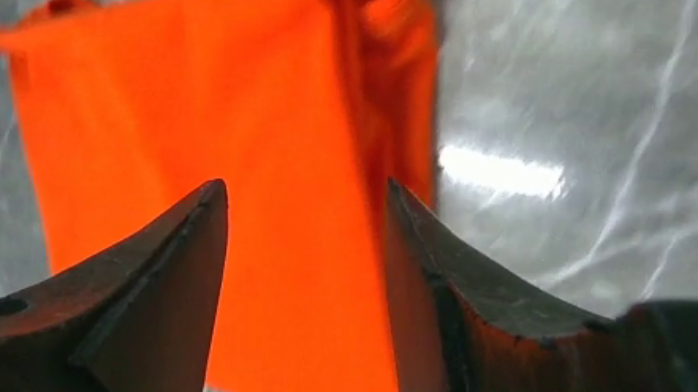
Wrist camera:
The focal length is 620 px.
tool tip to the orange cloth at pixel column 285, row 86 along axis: 7.4cm
